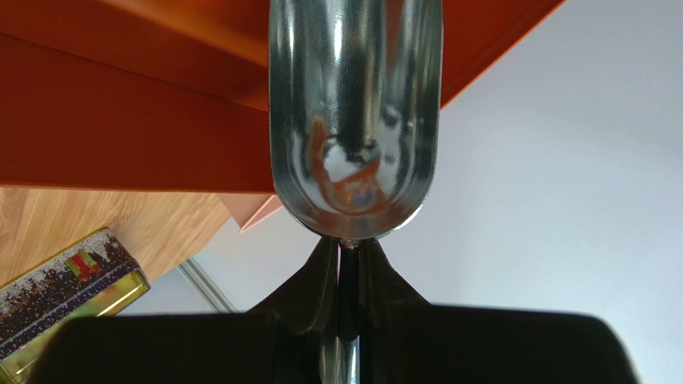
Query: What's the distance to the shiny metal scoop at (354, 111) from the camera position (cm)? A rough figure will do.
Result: 11
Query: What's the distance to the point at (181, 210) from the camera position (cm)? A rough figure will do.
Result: 52
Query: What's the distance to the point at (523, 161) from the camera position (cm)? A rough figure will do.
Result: 50
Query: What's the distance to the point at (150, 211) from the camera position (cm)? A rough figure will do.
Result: 43
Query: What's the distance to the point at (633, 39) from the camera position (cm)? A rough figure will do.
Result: 40
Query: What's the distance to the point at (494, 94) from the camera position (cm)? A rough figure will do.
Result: 49
